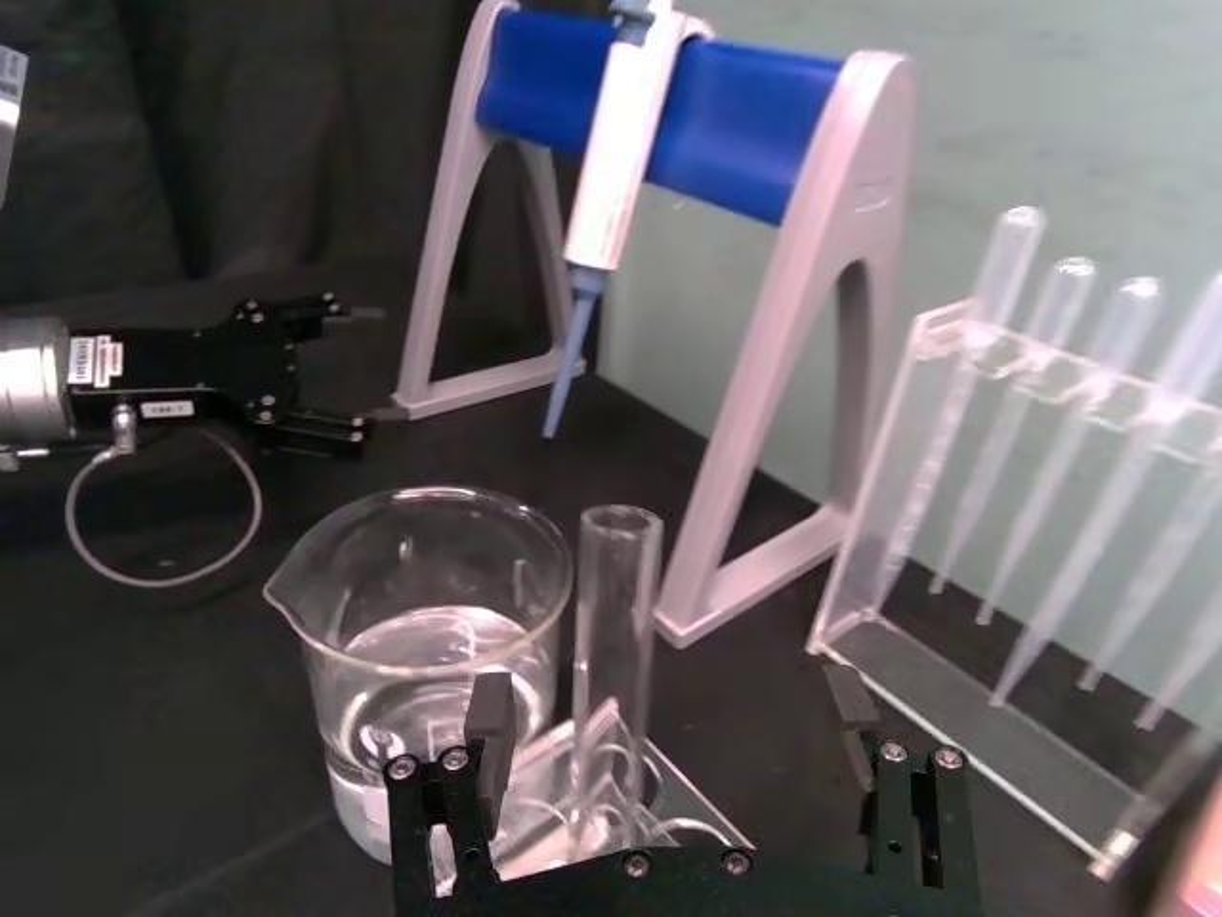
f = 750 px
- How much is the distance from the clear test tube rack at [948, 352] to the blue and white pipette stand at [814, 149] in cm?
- ~9.8 centimeters
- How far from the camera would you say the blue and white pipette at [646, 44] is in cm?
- ~34.0 centimeters
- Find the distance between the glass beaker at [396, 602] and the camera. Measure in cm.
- ~31.2 centimeters
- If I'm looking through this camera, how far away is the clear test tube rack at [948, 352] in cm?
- ~29.8 centimeters
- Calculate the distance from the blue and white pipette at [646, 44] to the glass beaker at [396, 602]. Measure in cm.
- ~27.1 centimeters
